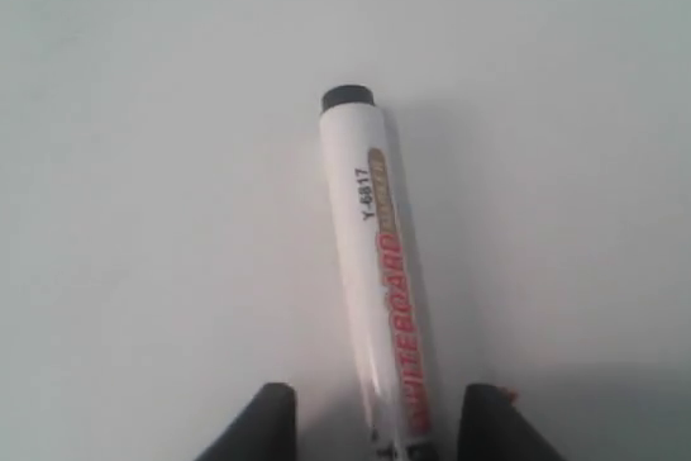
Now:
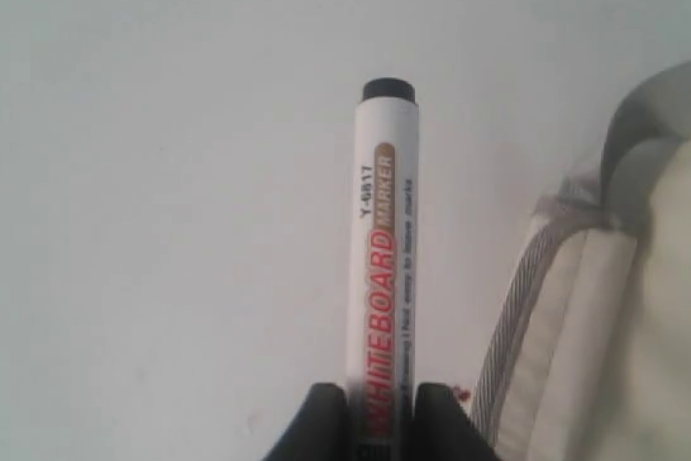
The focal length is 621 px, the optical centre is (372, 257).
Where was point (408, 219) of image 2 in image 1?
moved
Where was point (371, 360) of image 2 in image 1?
moved
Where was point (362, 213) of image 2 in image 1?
moved
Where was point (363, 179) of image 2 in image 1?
moved
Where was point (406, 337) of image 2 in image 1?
moved
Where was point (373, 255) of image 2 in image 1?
moved
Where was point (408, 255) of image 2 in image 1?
moved
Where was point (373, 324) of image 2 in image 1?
moved
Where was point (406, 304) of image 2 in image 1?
moved
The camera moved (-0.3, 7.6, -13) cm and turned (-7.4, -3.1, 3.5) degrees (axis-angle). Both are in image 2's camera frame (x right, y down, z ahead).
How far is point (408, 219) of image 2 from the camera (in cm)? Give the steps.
Same point in image 1: it moved, so can't triangulate
Depth by eye ~ 11.2 cm
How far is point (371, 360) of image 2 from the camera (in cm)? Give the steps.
Same point in image 1: it moved, so can't triangulate
Depth by eye ~ 10.6 cm
